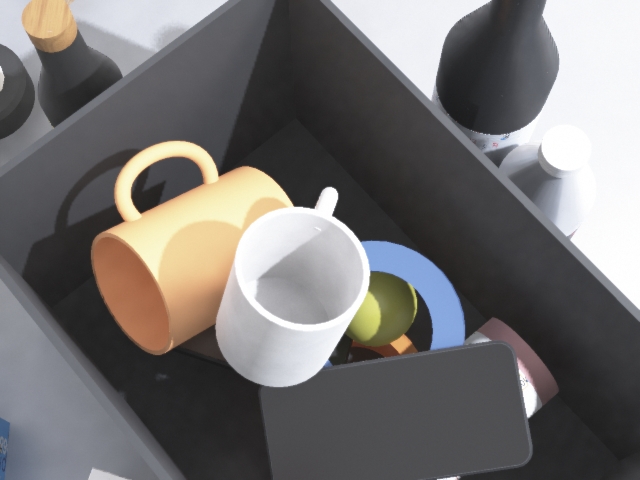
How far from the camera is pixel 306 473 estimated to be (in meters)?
0.63

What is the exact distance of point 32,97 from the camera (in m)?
0.85

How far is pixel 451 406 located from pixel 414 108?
0.18 meters

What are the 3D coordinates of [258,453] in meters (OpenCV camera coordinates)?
(-0.046, 0.159, 0.763)

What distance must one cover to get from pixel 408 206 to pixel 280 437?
217 millimetres

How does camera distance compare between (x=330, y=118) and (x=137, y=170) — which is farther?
(x=330, y=118)

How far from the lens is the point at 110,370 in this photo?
78.4cm

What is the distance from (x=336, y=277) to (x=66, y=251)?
0.24 meters

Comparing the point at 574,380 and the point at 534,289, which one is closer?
the point at 534,289

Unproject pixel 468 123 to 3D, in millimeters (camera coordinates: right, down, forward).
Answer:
(98, -77, 680)

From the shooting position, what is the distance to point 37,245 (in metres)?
0.70

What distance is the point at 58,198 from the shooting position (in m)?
0.67

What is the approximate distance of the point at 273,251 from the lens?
1.997 feet

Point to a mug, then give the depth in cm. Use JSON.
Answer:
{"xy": [295, 288], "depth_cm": 64.2}

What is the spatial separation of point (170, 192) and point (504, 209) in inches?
11.14

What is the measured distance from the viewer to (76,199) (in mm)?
691

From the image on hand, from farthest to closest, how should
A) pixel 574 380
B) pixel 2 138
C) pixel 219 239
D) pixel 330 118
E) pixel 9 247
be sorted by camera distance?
pixel 2 138
pixel 330 118
pixel 574 380
pixel 9 247
pixel 219 239

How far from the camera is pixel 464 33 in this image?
0.64 m
